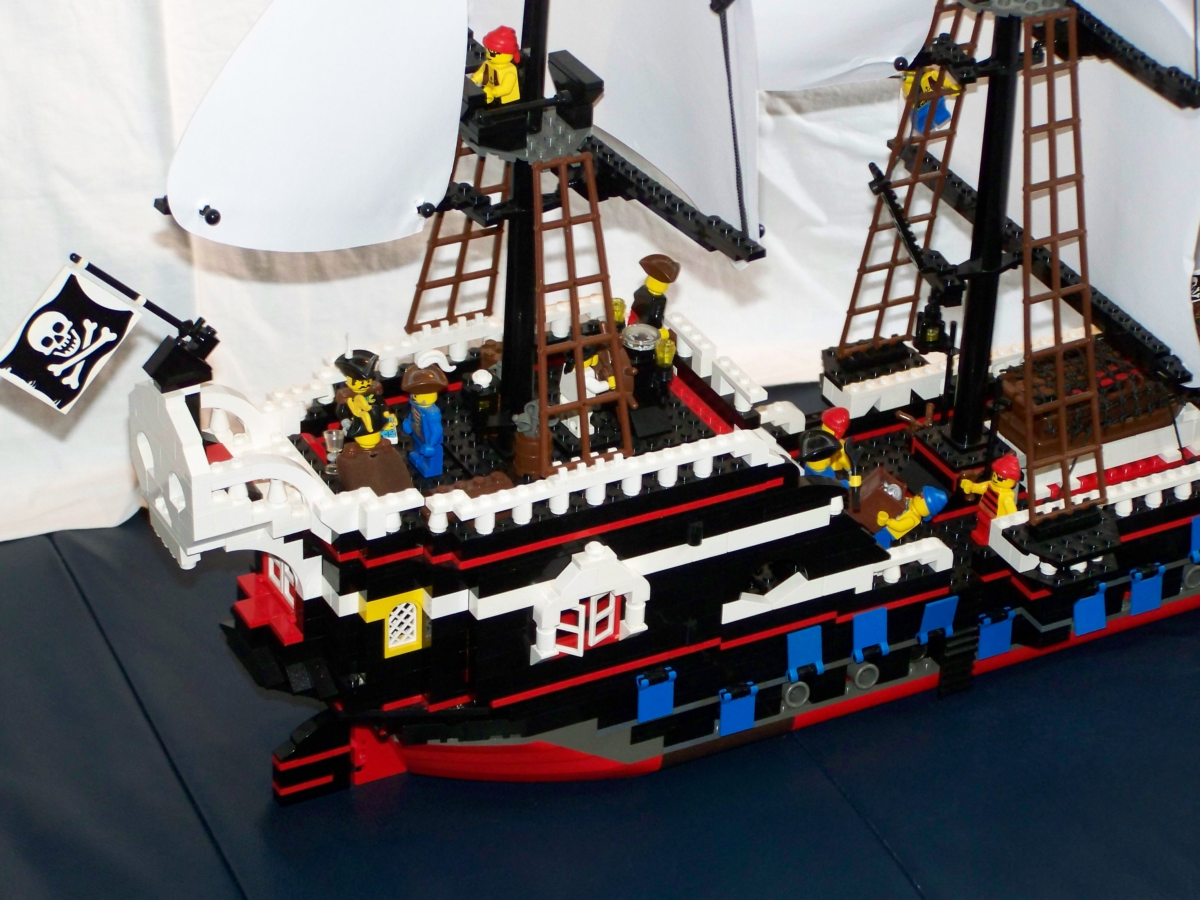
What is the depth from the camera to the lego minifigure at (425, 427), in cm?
137.4
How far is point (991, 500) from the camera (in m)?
1.482
